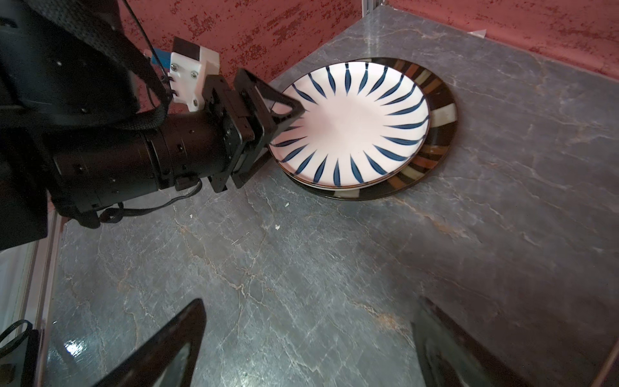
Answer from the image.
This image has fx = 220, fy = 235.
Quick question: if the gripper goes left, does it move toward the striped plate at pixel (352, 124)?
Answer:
No.
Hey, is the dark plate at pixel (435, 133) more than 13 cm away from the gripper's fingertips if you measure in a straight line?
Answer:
Yes.
